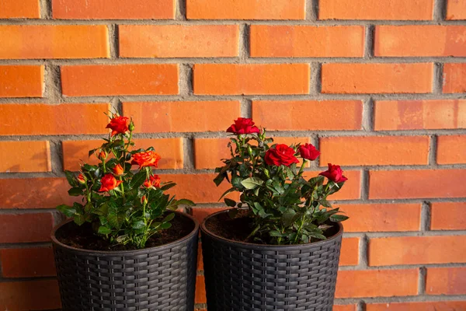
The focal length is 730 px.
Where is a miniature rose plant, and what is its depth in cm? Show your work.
Position in the image: (122, 190)
Opposite edges: (109, 116), (136, 246)
Size in pixels = sqrt((136 - 109)^2 + (246 - 116)^2) = 133 px
Real size: about 23.8 cm
Depth = focal length * real size / size in pixels = 730 * 23.8 / 133 = 130.6 cm
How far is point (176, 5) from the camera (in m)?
1.429
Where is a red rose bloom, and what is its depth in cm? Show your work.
Position in the image: (281, 155)
Opposite edges: (266, 155), (297, 158)
Size in pixels = sqrt((297 - 266)^2 + (158 - 155)^2) = 31 px
Real size: about 5.4 cm
Depth = focal length * real size / size in pixels = 730 * 5.4 / 31 = 127.2 cm
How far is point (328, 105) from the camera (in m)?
1.479
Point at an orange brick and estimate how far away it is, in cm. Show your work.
Position in the image: (179, 40)
Opposite edges: (120, 40), (238, 40)
Size in pixels = 238 - 120 = 118 px
Real size: about 23.3 cm
Depth = focal length * real size / size in pixels = 730 * 23.3 / 118 = 144.1 cm
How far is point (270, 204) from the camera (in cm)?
129.8
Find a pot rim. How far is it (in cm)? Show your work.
Position in the image: (130, 251)
Opposite edges: (55, 245), (198, 232)
Size in pixels = sqrt((198 - 55)^2 + (245 - 232)^2) = 144 px
Real size: about 26.1 cm
Depth = focal length * real size / size in pixels = 730 * 26.1 / 144 = 132.3 cm
